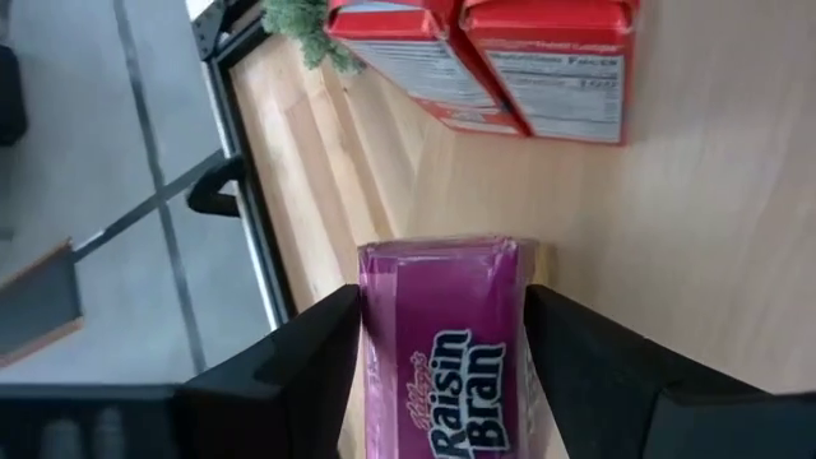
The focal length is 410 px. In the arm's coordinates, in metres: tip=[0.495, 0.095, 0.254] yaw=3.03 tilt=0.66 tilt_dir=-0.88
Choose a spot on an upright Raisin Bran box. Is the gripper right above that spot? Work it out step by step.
Upright Raisin Bran box: at (446, 351)
Where the gripper would land: (449, 305)
Error right in the image ≈ 0.006 m
Error up in the image ≈ -0.008 m
Image right, in the arm's axes = (cos(yaw), sin(yaw)) = (cos(3.03), sin(3.03)) = (-0.994, 0.111)
Image up, in the arm's axes = (-sin(yaw), cos(yaw)) = (-0.111, -0.994)
Move = error right * image right + error up * image up = 0.006 * (-0.994, 0.111) + (-0.008) * (-0.111, -0.994) = (-0.005, 0.009) m
New position = tip + move = (0.495, 0.095) + (-0.005, 0.009) = (0.490, 0.104) m
Length of the move = sqrt((-0.005)^2 + 0.009^2) = 0.010 m
Lined up (within 0.02 m)? 0.010 < 0.02, so yes
